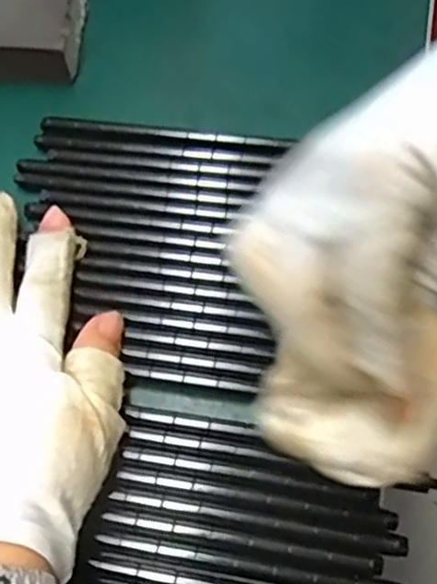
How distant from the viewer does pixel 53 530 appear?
22.2cm

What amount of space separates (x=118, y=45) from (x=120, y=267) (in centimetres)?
13.5

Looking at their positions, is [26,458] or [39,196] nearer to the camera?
[26,458]

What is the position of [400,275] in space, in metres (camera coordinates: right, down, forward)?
(0.050, -0.005, 0.195)

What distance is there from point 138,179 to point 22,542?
0.573 feet

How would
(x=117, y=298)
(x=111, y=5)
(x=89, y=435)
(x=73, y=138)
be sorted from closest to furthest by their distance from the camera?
1. (x=89, y=435)
2. (x=117, y=298)
3. (x=73, y=138)
4. (x=111, y=5)

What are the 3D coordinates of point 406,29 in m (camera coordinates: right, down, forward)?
(0.097, -0.136, 0.367)

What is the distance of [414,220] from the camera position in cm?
19.3

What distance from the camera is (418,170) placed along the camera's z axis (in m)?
0.190

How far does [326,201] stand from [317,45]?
0.640ft

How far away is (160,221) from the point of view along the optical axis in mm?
312

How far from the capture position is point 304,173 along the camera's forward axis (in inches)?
8.42

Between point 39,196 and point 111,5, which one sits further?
point 111,5

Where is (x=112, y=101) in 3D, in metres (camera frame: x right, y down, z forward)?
(-0.053, -0.095, 0.346)

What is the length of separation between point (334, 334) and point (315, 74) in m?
0.184

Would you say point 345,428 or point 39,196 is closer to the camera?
point 345,428

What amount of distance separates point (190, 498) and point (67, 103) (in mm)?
206

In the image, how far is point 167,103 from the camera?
343 millimetres

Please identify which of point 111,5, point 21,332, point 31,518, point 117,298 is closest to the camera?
point 31,518

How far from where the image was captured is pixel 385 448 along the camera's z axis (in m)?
0.218

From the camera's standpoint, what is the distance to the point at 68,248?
0.957 ft

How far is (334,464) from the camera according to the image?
0.223 m

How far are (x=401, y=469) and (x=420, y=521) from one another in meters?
0.829
